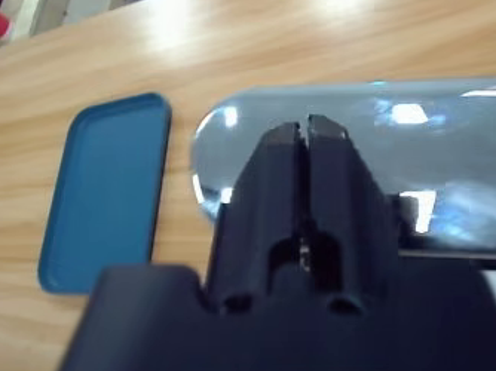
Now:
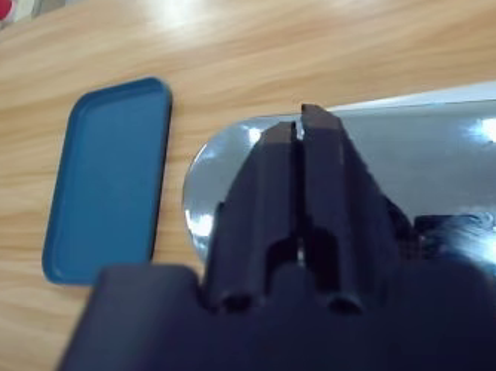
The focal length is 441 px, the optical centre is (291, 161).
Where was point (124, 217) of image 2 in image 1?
[121, 227]
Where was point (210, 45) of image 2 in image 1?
[209, 62]
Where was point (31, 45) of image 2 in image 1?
[31, 61]
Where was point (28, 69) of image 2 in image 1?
[28, 84]
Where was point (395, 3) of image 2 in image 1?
[386, 24]
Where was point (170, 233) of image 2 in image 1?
[168, 242]
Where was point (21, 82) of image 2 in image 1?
[20, 97]
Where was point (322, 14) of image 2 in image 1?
[317, 34]
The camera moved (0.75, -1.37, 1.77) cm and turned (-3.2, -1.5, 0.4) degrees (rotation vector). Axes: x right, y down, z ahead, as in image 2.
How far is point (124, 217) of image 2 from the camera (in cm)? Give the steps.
Match in image 1: (121, 227)
Lens distortion: small
With the camera's turn undone = (121, 227) rotated by (3.2, 1.5, -0.4) degrees = (136, 203)
Shift in y = 203 - 217 = -14 px
Pixels from centre = 203 - 161 = 42 px
Depth = (focal length * move down - pixels from centre * move ahead) / shift = (441 * (-1.37) - 42 * 1.77) / (-14) = (-604.17 - 74.34) / (-14) = -678.51 / (-14) = 48.5 cm
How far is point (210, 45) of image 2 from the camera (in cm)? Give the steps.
Match in image 1: (209, 62)
Lens distortion: small
With the camera's turn undone = (209, 62) rotated by (3.2, 1.5, -0.4) degrees = (219, 37)
Shift in x = 219 - 210 = 9 px, too small to triangulate
Depth ~ 50.1 cm
